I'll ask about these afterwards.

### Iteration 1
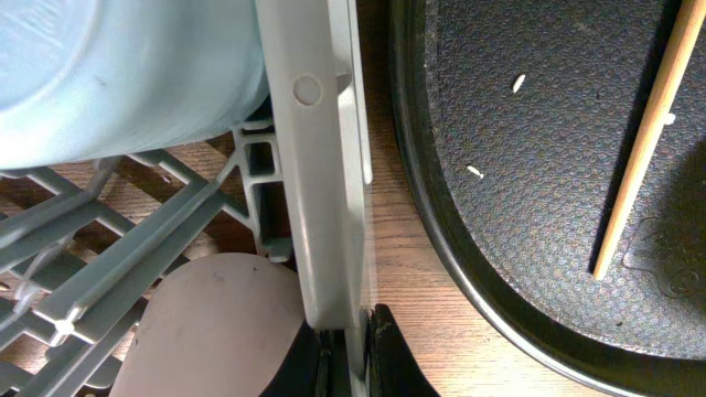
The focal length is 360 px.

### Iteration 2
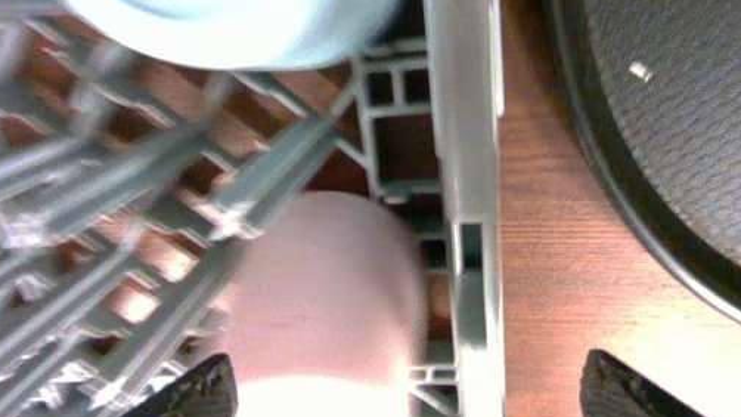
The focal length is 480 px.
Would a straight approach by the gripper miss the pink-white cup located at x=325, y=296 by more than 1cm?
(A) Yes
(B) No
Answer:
A
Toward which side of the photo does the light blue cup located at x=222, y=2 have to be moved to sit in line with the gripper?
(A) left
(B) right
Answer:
B
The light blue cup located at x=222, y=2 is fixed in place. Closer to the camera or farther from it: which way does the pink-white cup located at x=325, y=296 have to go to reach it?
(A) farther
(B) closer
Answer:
B
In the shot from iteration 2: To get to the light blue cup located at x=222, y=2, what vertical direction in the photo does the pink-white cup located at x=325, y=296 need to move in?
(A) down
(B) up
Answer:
B
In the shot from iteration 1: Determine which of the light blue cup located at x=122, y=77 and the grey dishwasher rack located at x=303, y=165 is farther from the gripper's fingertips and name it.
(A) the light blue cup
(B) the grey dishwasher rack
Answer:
A
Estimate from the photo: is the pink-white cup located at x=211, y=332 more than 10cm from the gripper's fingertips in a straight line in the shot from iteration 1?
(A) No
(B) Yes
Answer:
A
